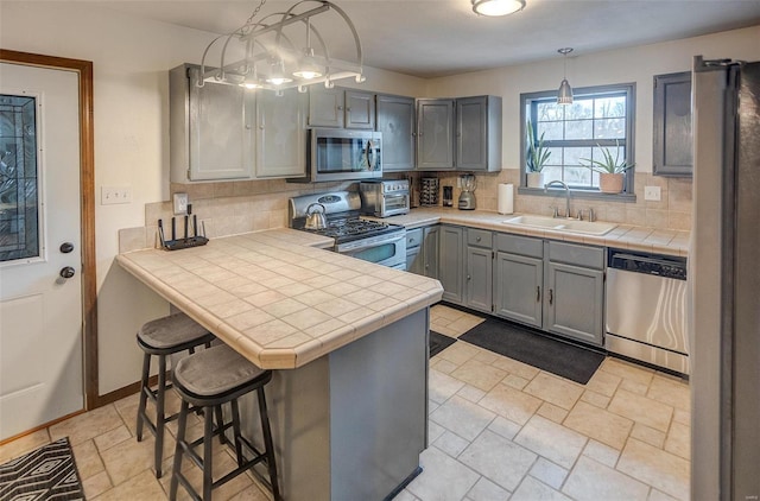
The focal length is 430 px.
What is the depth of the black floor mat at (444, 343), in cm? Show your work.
Opposite edges: (431, 330), (431, 357)
Physical size ~ 23.1 cm
Size in pixels = 357 - 330 = 27 px
Depth = focal length * physical size / size in pixels = 430 * 23.1 / 27 = 367.9 cm
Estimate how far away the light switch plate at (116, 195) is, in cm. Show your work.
Opposite edges: (100, 195), (131, 195)
Physical size ~ 19.4 cm
Size in pixels = 131 - 100 = 31 px
Depth = focal length * physical size / size in pixels = 430 * 19.4 / 31 = 269.1 cm
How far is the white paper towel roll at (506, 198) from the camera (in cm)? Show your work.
Opposite edges: (505, 183), (505, 214)
Physical size ~ 31.4 cm
Size in pixels = 214 - 183 = 31 px
Depth = focal length * physical size / size in pixels = 430 * 31.4 / 31 = 435.5 cm
